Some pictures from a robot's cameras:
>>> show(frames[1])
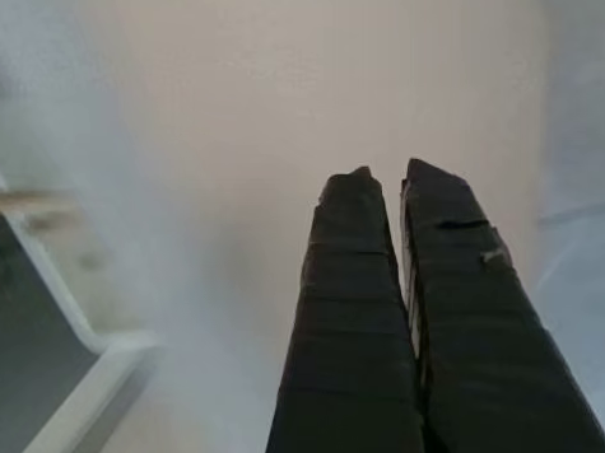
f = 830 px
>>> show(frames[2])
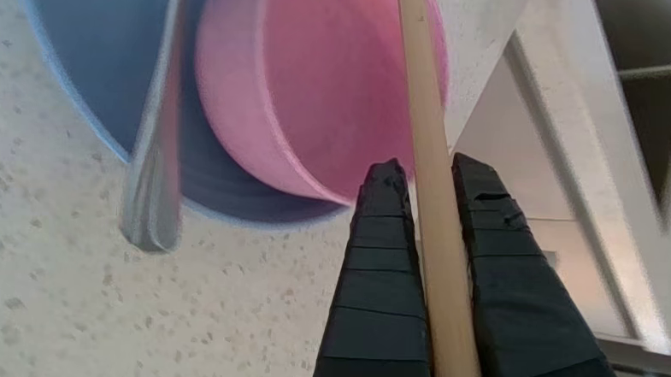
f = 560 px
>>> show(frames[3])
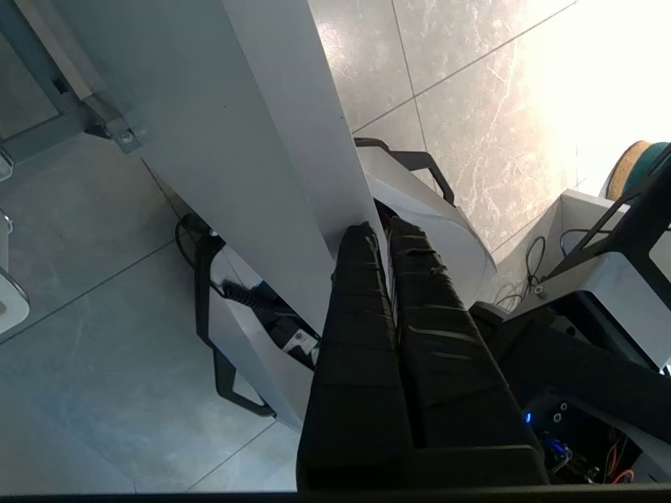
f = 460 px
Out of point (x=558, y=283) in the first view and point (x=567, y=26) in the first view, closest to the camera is point (x=567, y=26) in the first view.
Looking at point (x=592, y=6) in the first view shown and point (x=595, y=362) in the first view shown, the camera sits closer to point (x=592, y=6) in the first view shown.
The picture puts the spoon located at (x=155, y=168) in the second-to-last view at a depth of 18.7 centimeters.
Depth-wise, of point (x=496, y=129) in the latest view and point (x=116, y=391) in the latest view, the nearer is point (x=116, y=391) in the latest view.
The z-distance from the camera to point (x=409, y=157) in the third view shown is 82.1 centimeters.
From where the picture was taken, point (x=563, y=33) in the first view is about 84.0 centimeters away.
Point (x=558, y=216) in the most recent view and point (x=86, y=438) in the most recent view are 140.7 centimeters apart.
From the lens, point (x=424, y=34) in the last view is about 101.9 centimeters away.
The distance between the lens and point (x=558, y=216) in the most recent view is 143.5 centimeters.
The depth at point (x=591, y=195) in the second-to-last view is 61.6 centimeters.
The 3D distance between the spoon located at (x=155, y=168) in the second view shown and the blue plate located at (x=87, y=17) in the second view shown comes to 5.4 centimeters.
